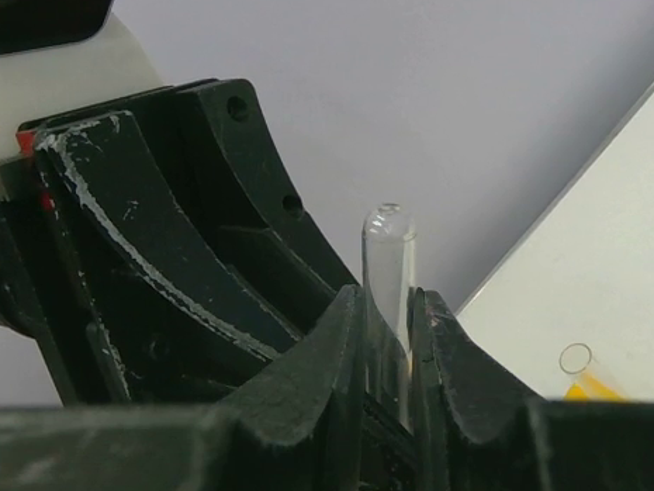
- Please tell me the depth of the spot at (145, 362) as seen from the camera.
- 156 millimeters.
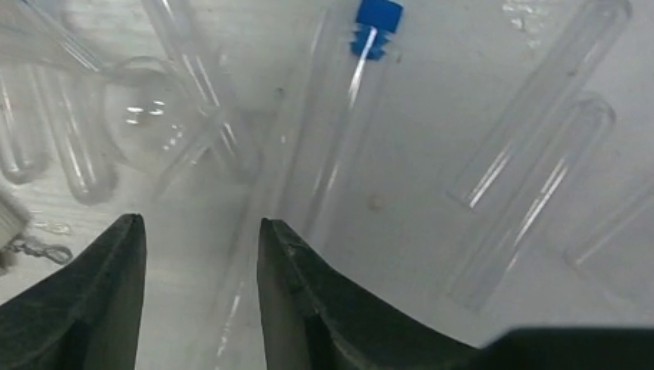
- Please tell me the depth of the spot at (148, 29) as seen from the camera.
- 182 millimeters.
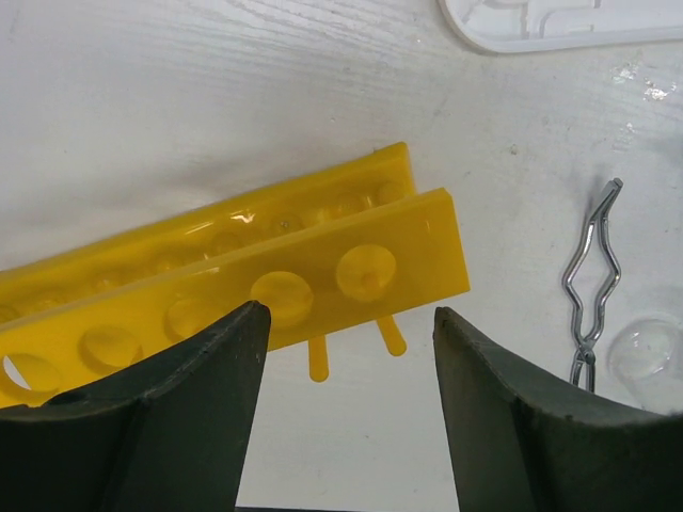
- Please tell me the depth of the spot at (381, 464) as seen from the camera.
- 318 millimeters.
